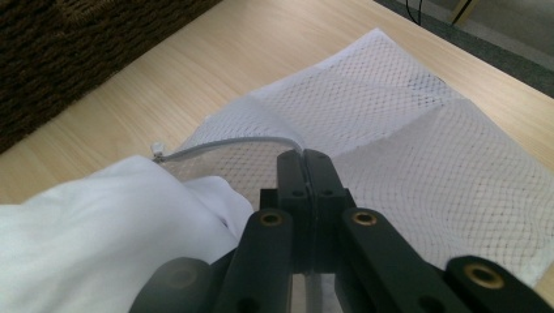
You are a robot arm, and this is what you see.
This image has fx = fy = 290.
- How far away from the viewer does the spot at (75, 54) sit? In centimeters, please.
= 26.4
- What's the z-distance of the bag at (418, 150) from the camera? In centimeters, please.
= 26.6
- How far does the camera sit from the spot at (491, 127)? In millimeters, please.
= 279
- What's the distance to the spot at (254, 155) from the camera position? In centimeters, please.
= 24.7
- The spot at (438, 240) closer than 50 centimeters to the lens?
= yep
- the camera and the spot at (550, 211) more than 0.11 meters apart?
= yep
